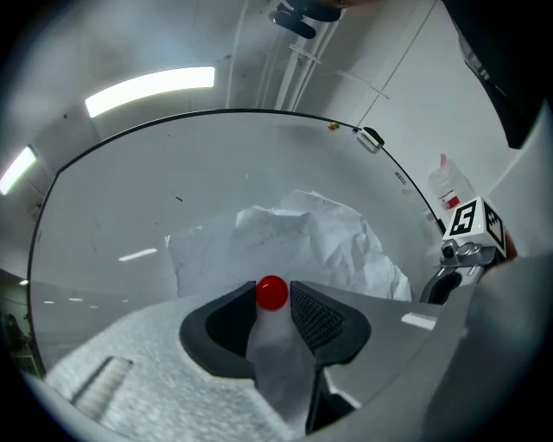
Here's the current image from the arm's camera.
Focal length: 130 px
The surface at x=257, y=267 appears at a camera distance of 121mm.
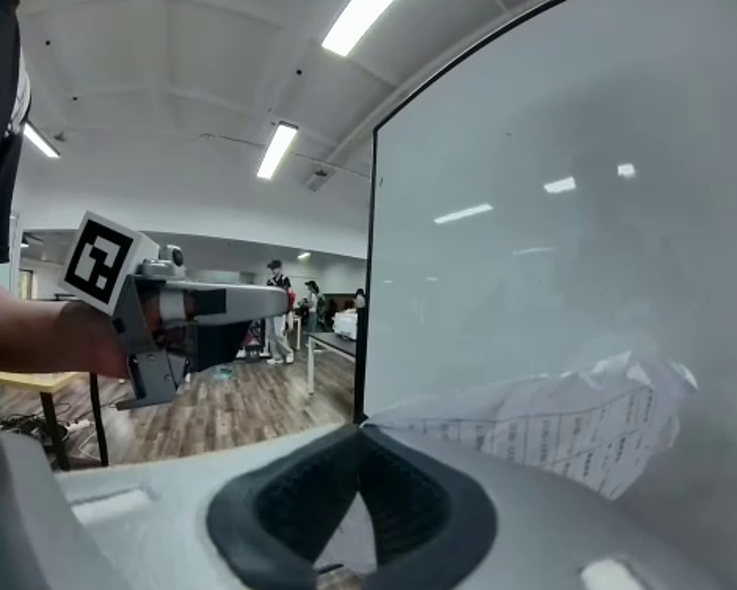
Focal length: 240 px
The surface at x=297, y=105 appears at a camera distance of 2520mm.
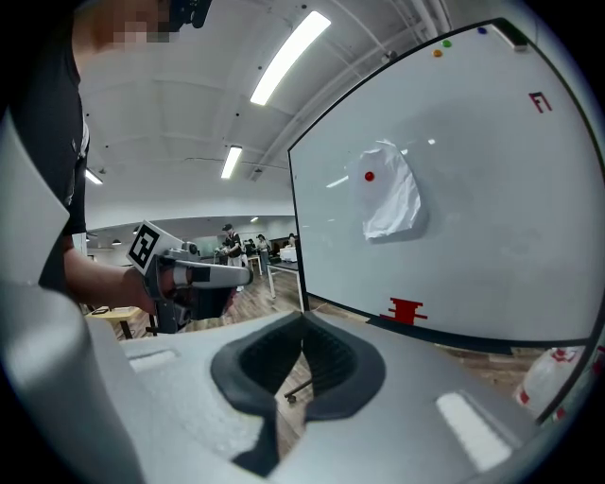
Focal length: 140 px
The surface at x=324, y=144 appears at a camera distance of 572mm.
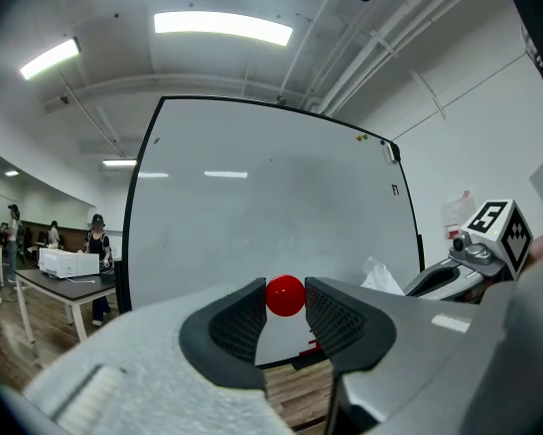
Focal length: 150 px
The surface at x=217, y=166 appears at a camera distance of 415mm.
